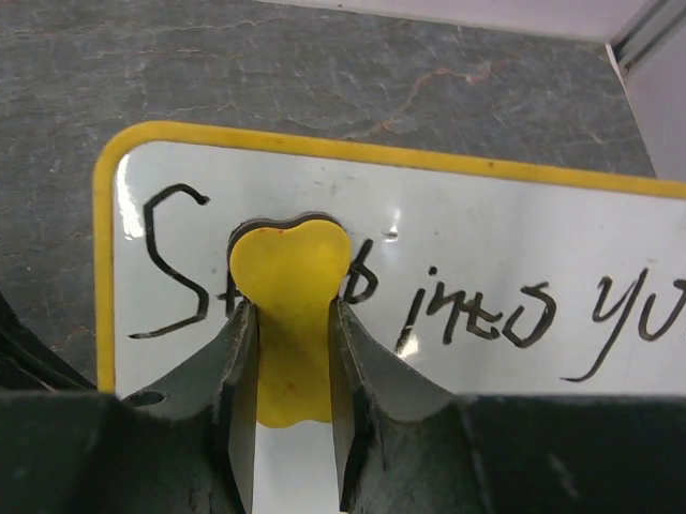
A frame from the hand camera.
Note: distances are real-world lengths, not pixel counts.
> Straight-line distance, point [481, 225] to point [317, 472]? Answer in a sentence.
The distance is about 10.8 centimetres.
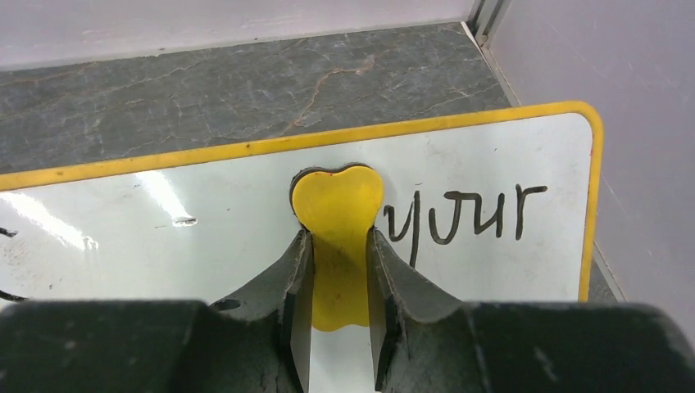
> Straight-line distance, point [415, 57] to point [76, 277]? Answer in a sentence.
The distance is about 37.7 centimetres.
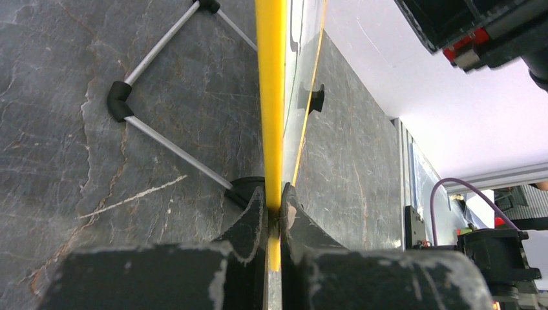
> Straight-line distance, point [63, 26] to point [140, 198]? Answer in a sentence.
The distance is about 11.1 centimetres.
